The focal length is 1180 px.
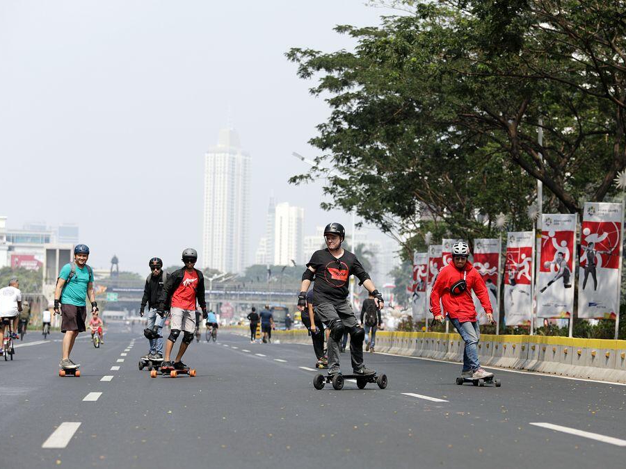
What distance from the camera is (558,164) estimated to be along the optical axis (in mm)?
37967

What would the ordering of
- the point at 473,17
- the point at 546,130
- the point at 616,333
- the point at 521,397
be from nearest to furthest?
the point at 521,397 < the point at 616,333 < the point at 473,17 < the point at 546,130

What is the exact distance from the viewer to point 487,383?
1664cm

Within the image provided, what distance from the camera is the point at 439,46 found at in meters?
26.5

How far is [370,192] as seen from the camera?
42.7 metres

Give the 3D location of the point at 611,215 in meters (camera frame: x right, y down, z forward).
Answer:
(5.96, -0.39, 23.49)

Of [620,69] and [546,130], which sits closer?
[620,69]

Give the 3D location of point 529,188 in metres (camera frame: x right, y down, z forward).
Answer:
(7.85, -1.66, 42.69)

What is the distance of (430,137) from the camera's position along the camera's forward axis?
36.0 meters

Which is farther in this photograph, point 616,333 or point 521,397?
point 616,333

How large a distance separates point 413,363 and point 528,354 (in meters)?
3.37

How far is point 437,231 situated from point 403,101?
53.8 feet

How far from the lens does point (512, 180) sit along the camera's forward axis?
4126 centimetres

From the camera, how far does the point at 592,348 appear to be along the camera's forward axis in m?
20.7

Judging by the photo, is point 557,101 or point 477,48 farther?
point 557,101

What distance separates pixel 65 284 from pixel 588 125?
2229cm

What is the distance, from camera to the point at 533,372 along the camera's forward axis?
22.9m

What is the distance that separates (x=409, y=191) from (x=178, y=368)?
20.4m

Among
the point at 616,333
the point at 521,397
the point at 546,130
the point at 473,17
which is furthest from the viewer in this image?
the point at 546,130

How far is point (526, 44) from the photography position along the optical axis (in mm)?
26942

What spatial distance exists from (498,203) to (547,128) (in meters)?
8.62

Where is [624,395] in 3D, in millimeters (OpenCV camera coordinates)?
(3897, 2016, 14703)

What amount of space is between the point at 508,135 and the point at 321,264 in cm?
1827
